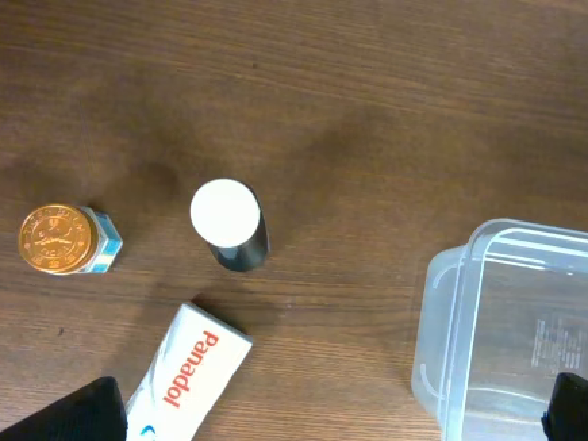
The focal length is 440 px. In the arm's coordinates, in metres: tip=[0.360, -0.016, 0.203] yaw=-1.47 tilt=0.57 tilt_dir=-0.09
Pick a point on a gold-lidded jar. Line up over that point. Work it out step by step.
Gold-lidded jar: at (58, 236)
Spot straight below the gripper: (300, 323)
Offset right in the image ~ -0.137 m
Offset up in the image ~ 0.051 m
Image right, in the arm's axes = (cos(yaw), sin(yaw)) = (cos(-1.47), sin(-1.47)) = (0.101, -0.995)
Image up, in the arm's axes = (-sin(yaw), cos(yaw)) = (0.995, 0.101)
Move = offset right * image right + offset up * image up = -0.137 * (0.101, -0.995) + 0.051 * (0.995, 0.101) = (0.037, 0.141) m
New position = tip + move = (0.360, -0.016) + (0.037, 0.141) = (0.397, 0.125) m
Length of the move = sqrt(0.037**2 + 0.141**2) = 0.146 m
Lined up before moving (within 0.02 m)? 0.146 >= 0.02, so no
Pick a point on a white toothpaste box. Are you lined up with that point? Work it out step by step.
White toothpaste box: at (206, 346)
Spot straight below the gripper: (300, 323)
Offset right in the image ~ -0.059 m
Offset up in the image ~ -0.012 m
Image right, in the arm's axes = (cos(yaw), sin(yaw)) = (cos(-1.47), sin(-1.47)) = (0.101, -0.995)
Image up, in the arm's axes = (-sin(yaw), cos(yaw)) = (0.995, 0.101)
Move = offset right * image right + offset up * image up = -0.059 * (0.101, -0.995) + (-0.012) * (0.995, 0.101) = (-0.018, 0.057) m
New position = tip + move = (0.360, -0.016) + (-0.018, 0.057) = (0.342, 0.041) m
Length of the move = sqrt((-0.018)**2 + 0.057**2) = 0.060 m
Lined up (within 0.02 m)? 0.060 >= 0.02, so no
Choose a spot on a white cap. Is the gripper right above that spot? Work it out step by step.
White cap: at (223, 209)
Spot straight below the gripper: (300, 323)
Offset right in the image ~ -0.039 m
Offset up in the image ~ 0.059 m
Image right, in the arm's axes = (cos(yaw), sin(yaw)) = (cos(-1.47), sin(-1.47)) = (0.101, -0.995)
Image up, in the arm's axes = (-sin(yaw), cos(yaw)) = (0.995, 0.101)
Move = offset right * image right + offset up * image up = -0.039 * (0.101, -0.995) + 0.059 * (0.995, 0.101) = (0.055, 0.045) m
New position = tip + move = (0.360, -0.016) + (0.055, 0.045) = (0.415, 0.029) m
Length of the move = sqrt(0.055**2 + 0.045**2) = 0.071 m
Lined up (within 0.02 m)? 0.071 >= 0.02, so no
